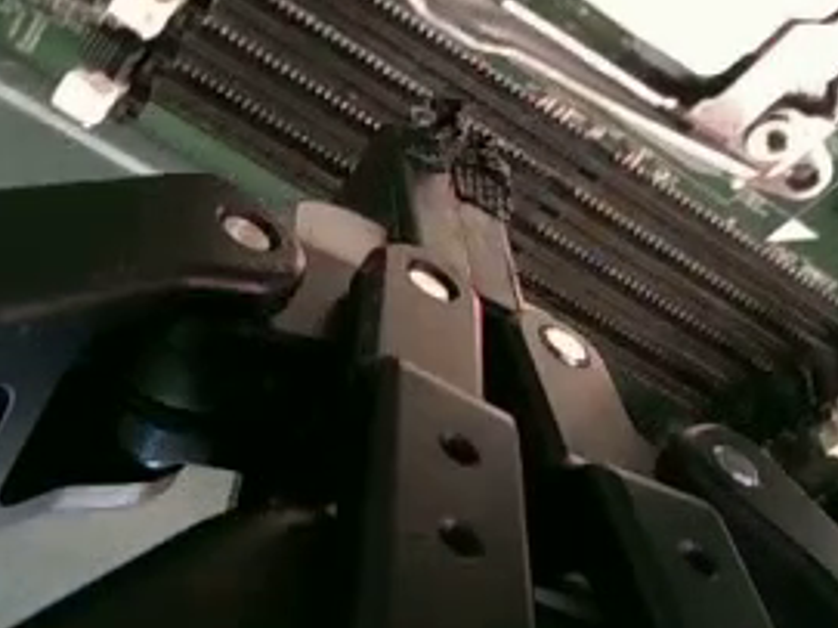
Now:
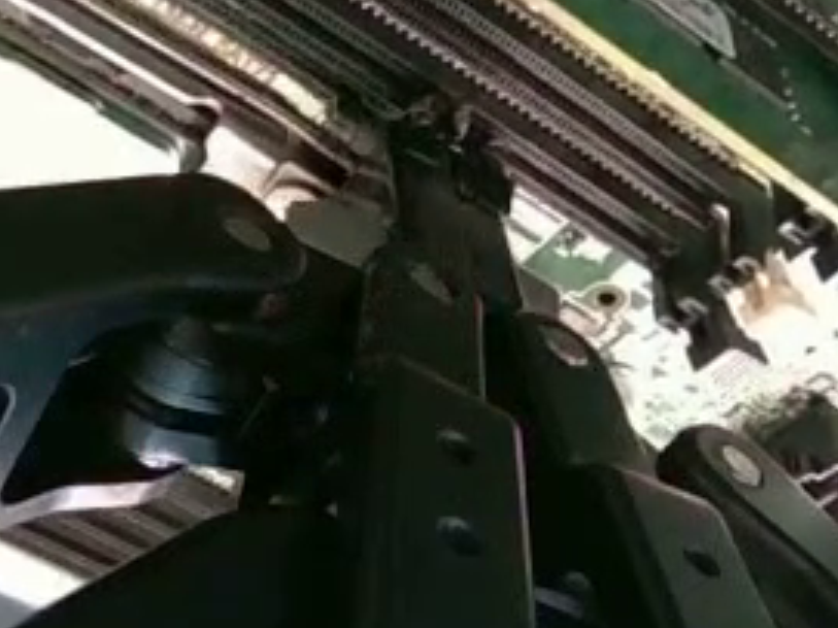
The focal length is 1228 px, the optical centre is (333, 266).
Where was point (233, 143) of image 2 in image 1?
out of view
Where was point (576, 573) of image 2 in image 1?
on the gripper
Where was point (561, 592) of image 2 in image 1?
on the gripper
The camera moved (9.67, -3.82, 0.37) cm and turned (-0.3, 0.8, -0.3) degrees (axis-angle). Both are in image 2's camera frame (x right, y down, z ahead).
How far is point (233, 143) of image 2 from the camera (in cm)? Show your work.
In image 1: out of view, so can't triangulate
Depth ≈ 15.3 cm
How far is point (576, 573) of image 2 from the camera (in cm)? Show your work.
In image 1: it moves with the camera, so can't triangulate
Depth ≈ 9.6 cm
